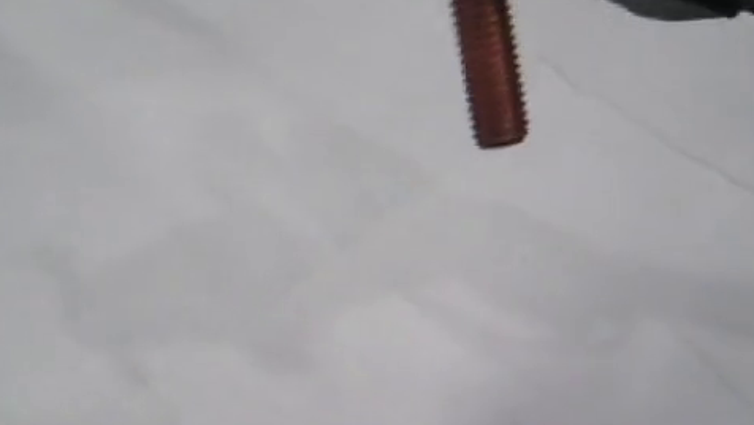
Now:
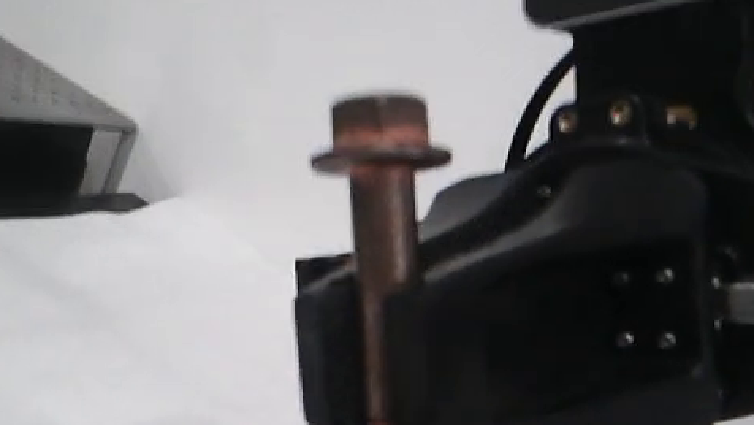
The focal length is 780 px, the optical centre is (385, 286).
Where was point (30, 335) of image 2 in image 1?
[157, 70]
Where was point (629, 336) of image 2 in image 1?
moved
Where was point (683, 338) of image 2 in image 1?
moved
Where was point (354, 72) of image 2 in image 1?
out of view
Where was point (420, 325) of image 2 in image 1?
moved
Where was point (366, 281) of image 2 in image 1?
moved
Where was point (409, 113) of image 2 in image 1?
moved
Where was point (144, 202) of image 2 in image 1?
out of view
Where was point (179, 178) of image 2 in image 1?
out of view
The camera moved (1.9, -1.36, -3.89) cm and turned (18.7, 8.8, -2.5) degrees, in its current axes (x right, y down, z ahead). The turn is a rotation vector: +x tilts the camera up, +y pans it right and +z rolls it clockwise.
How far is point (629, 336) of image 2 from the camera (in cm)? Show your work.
In image 1: it moved, so can't triangulate
Depth ≈ 13.8 cm
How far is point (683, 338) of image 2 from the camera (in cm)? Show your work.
In image 1: it moved, so can't triangulate
Depth ≈ 13.3 cm
